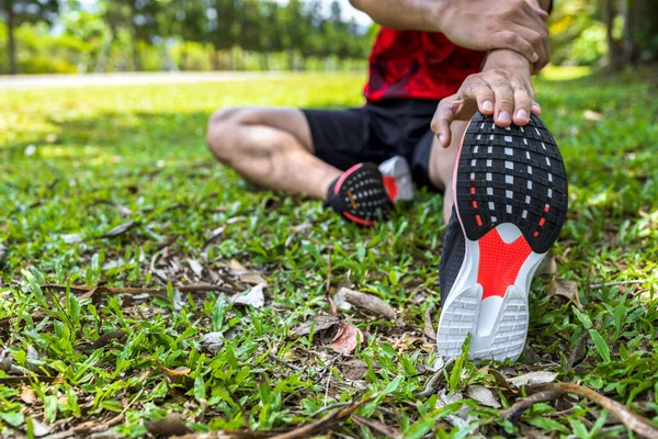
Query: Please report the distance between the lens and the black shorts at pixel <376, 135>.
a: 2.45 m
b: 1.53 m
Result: a: 2.45 m
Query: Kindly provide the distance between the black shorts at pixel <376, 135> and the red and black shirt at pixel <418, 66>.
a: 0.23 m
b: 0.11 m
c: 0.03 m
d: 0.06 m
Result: a: 0.23 m
